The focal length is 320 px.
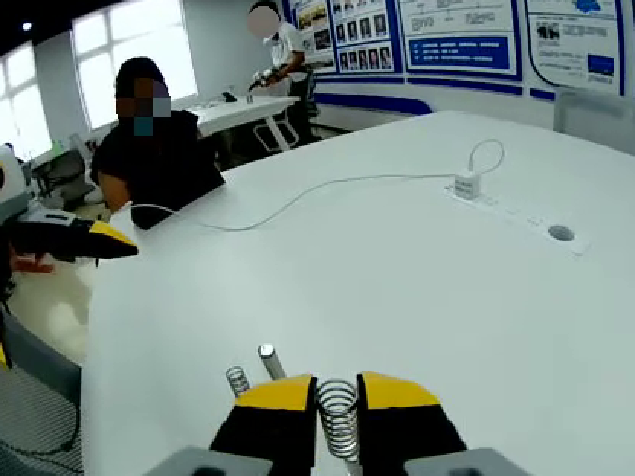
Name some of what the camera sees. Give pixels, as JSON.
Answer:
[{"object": "seated person", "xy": [156, 157]}]

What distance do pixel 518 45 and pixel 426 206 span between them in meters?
1.989

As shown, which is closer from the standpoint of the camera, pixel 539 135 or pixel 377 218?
pixel 377 218

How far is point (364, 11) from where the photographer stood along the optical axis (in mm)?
2632

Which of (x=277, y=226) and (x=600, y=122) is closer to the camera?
(x=277, y=226)

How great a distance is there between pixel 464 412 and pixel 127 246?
29.0 centimetres

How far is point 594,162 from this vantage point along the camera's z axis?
20.42 inches

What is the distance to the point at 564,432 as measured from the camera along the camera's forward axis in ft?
0.480

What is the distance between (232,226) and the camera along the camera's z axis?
1.687ft

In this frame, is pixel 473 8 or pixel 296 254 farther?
pixel 473 8

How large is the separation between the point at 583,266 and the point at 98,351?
1.891 ft

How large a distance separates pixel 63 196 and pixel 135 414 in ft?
15.461

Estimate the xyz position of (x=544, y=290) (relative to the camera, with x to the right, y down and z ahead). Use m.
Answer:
(0.233, 0.058, 0.270)

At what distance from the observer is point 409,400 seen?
0.081 metres

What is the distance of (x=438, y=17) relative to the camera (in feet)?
6.461

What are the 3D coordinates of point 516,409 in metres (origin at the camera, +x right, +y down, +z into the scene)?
(0.144, 0.130, 0.179)

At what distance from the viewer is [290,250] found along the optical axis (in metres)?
0.422

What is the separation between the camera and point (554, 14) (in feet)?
3.857
